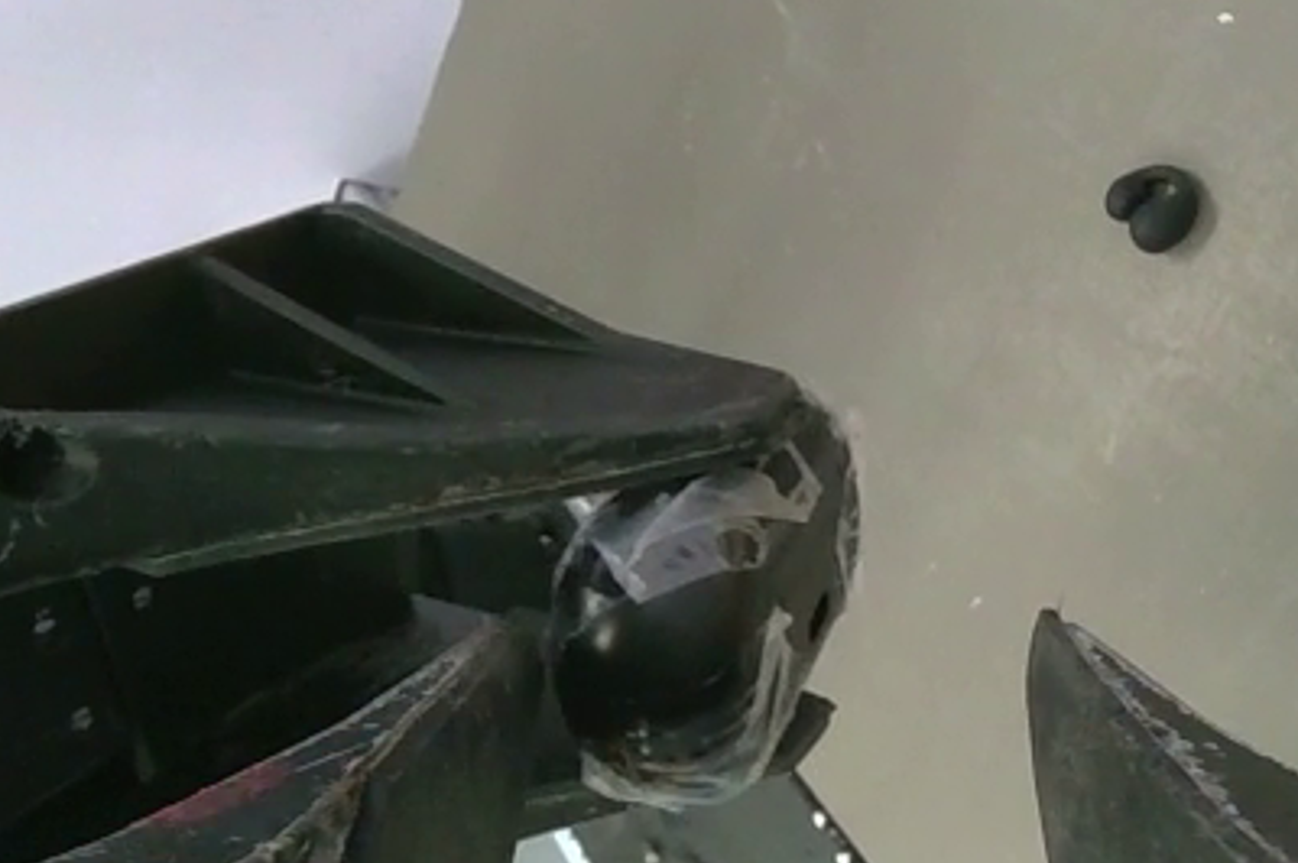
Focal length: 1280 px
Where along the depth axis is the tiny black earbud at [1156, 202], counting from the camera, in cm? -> 35.0
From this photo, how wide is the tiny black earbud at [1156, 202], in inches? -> 1.0
